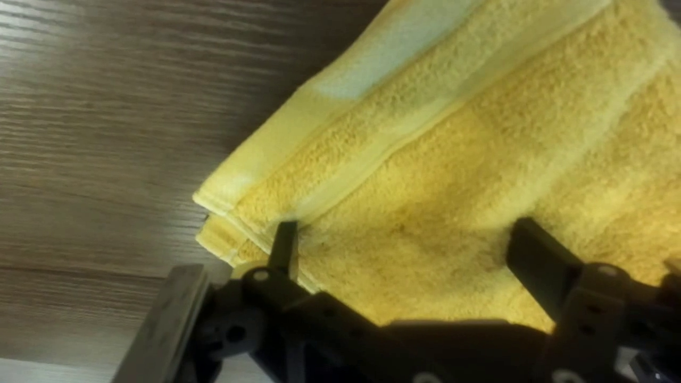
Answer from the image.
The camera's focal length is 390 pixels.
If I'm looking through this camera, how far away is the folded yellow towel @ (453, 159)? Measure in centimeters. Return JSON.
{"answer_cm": 14.9}
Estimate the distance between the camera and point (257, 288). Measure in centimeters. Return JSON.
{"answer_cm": 10.9}
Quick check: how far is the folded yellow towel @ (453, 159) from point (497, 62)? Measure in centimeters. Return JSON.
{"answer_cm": 3.7}
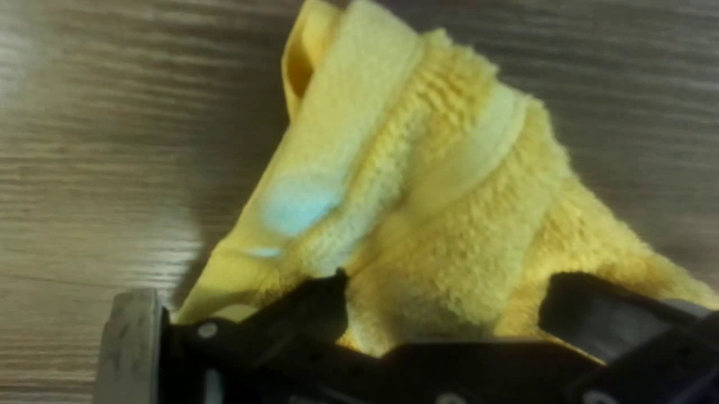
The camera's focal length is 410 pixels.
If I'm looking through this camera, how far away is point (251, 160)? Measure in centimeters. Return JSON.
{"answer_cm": 11.5}
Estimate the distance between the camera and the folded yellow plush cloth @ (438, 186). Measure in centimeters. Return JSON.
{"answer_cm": 11.3}
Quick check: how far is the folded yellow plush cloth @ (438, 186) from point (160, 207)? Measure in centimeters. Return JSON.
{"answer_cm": 8.1}
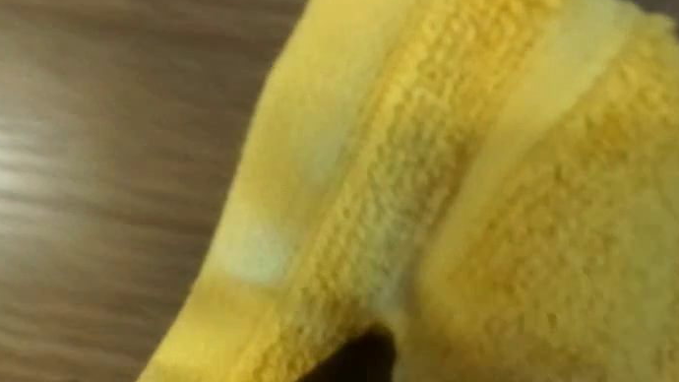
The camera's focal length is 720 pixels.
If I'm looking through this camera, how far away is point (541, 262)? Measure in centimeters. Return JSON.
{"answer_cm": 12.4}
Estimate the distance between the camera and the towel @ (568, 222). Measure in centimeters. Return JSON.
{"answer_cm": 12.3}
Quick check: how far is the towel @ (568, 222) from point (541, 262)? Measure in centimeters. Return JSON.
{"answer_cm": 0.8}
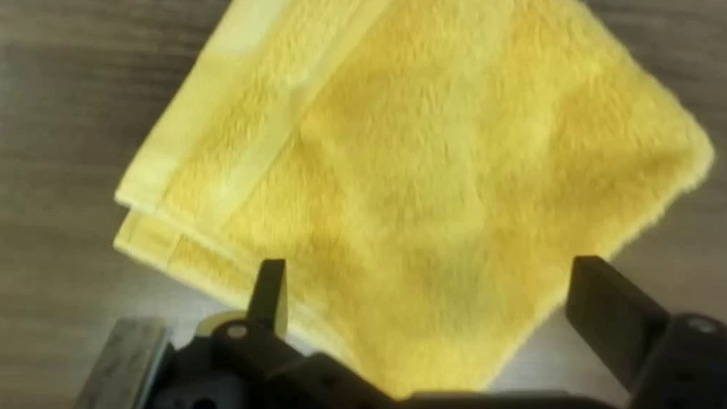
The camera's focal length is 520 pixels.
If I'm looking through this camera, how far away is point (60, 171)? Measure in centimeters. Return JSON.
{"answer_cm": 20.4}
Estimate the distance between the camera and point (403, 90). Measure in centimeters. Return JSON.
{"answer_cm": 18.7}
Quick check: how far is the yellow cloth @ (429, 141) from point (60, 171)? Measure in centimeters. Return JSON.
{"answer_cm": 14.6}
